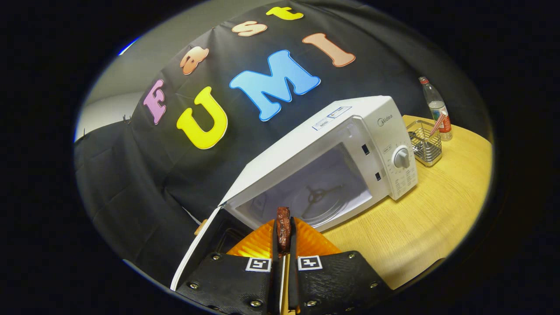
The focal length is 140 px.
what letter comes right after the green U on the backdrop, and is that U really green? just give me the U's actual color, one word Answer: Yellow
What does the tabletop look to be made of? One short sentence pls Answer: It looks like light-colored wood.
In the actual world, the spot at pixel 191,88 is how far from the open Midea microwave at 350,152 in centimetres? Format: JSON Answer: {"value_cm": 84.2}
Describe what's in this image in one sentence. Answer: A fisheye wrist view shows a gripper holding a reddish-brown item in front of an open white microwave on a wooden table, with colorful letters on a black cloth behind it.
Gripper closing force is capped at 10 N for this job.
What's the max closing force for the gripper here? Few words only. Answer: 10 N max
